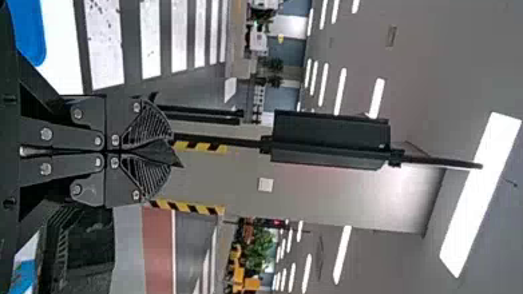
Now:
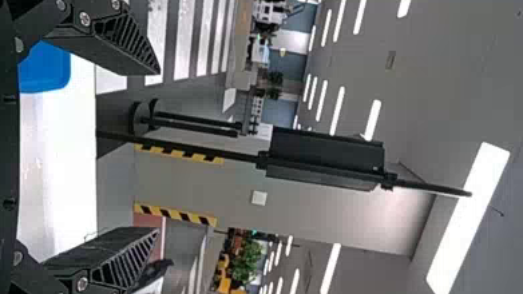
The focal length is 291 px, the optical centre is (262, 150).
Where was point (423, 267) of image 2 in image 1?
[435, 244]
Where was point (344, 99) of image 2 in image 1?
[346, 81]
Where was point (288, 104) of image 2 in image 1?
[290, 92]
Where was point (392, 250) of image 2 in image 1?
[403, 229]
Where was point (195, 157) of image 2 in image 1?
[199, 146]
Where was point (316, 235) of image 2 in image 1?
[325, 219]
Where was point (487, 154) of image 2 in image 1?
[497, 124]
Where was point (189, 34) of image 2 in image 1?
[184, 24]
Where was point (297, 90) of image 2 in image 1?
[298, 76]
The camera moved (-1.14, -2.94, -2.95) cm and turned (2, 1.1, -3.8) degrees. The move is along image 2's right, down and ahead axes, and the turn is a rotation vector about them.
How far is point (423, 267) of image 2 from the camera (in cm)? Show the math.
Same point in image 1: (435, 244)
Lens distortion: small
Without the rotation = (435, 244) rotated by (-2, -1.1, 3.8) degrees = (423, 265)
Shift in y = 265 - 267 = -2 px, too small to triangulate
Depth ≈ 246.5 cm
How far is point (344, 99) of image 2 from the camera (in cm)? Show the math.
Same point in image 1: (346, 81)
Lens distortion: small
Without the rotation = (346, 81) rotated by (-2, -1.1, 3.8) degrees = (343, 97)
Shift in y = 97 - 99 = -2 px, too small to triangulate
Depth ≈ 591.0 cm
